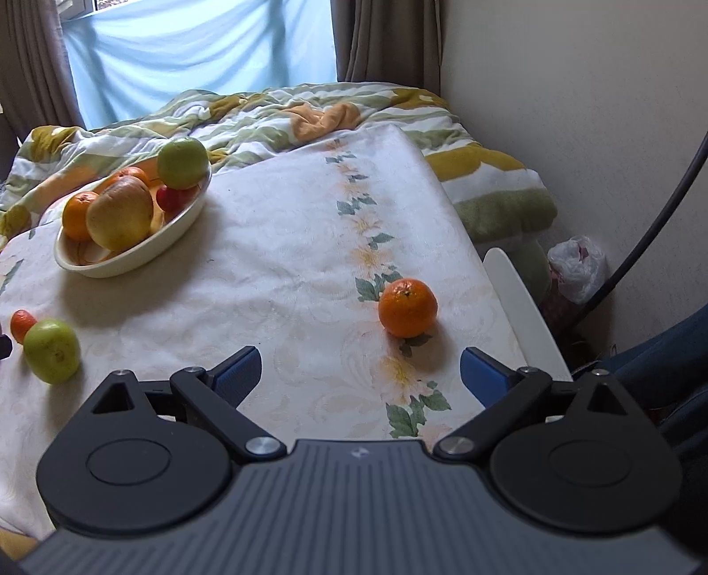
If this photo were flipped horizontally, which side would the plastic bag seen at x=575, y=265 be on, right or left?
Left
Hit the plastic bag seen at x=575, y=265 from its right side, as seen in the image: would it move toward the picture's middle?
Yes
